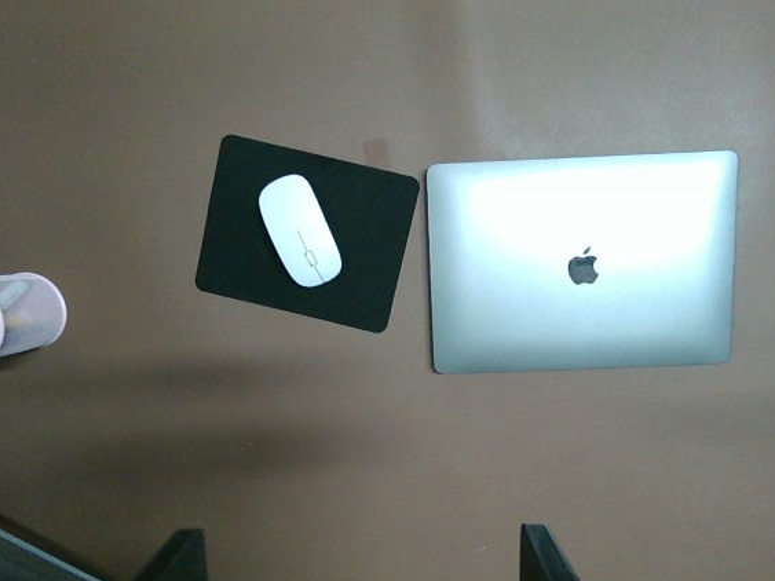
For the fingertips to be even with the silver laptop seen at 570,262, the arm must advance 37.6 centimetres.
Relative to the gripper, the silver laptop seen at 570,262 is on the right.
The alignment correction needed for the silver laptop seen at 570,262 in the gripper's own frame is 18.0 centimetres right and 10.3 centimetres up.
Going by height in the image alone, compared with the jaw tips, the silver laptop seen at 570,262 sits higher.
